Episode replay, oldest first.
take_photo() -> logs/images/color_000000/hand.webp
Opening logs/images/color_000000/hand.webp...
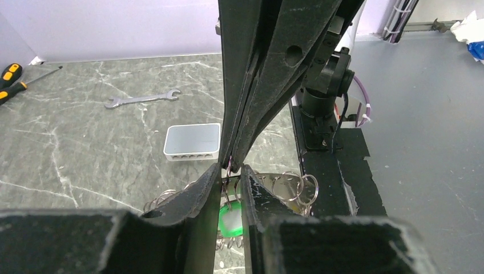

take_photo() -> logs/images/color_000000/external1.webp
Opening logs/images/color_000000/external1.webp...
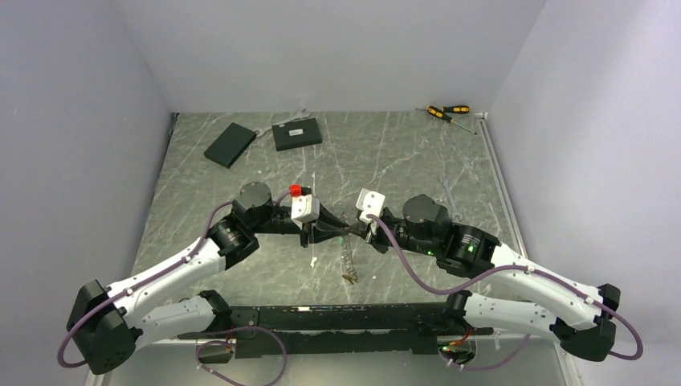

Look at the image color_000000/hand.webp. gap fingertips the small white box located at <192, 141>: 12.7 inches.
